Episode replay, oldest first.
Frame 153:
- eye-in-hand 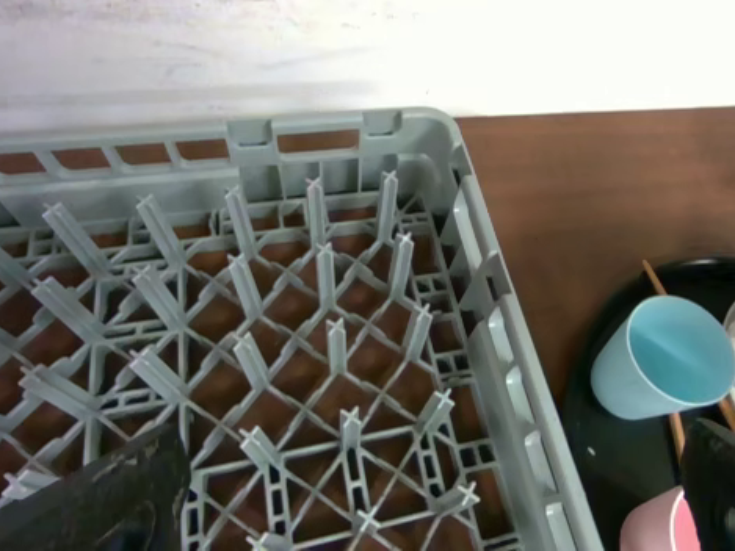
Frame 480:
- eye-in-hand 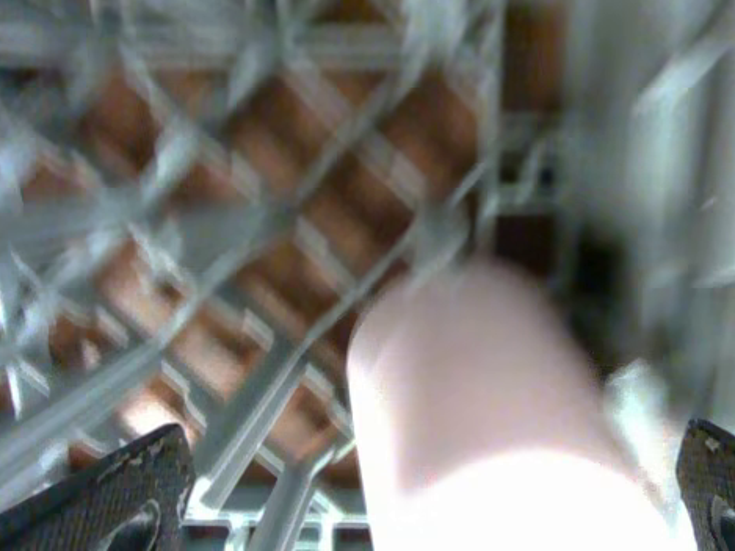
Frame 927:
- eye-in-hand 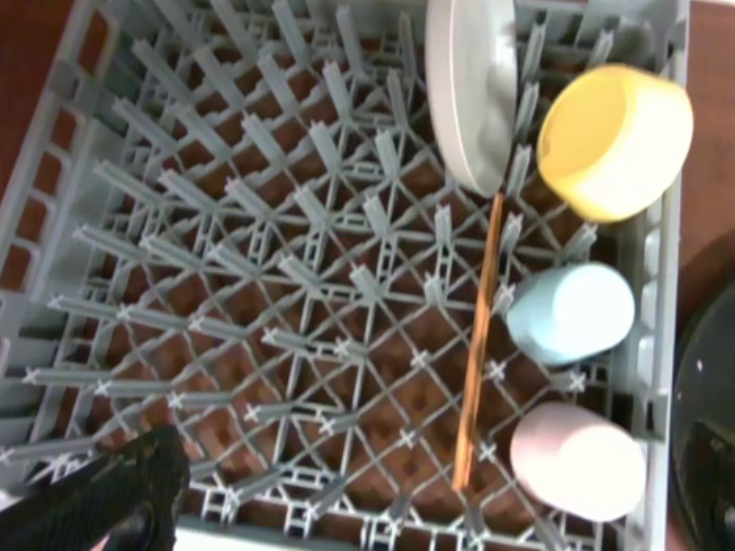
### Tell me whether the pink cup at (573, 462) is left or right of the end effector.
Right.

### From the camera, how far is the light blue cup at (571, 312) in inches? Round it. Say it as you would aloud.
Thirteen inches.

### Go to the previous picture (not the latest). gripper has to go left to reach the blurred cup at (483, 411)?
No.

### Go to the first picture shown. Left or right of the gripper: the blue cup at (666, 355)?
Right.

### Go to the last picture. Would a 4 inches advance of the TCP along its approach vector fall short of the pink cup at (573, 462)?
Yes.

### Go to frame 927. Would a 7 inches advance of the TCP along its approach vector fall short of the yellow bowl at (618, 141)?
Yes.

